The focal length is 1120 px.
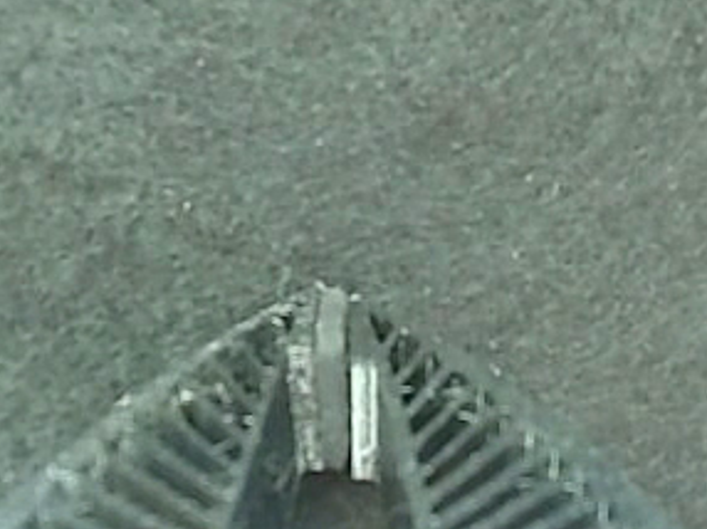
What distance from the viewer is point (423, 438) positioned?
10.5 cm

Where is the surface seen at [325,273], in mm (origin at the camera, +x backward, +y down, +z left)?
(-139, 1, 4)

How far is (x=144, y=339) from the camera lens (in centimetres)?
13.9

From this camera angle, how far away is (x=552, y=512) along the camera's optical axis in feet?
0.313

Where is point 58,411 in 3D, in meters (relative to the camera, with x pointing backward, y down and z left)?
(-0.140, 0.018, 0.036)

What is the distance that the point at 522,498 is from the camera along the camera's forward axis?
0.097 meters

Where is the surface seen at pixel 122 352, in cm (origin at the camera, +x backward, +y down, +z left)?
(-13.9, 1.1, 2.8)

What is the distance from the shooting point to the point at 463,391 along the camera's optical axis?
109mm

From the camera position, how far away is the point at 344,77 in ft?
0.440

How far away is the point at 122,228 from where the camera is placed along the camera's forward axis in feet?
0.446

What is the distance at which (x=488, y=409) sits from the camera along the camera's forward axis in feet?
0.350

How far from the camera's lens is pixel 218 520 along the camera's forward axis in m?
0.097
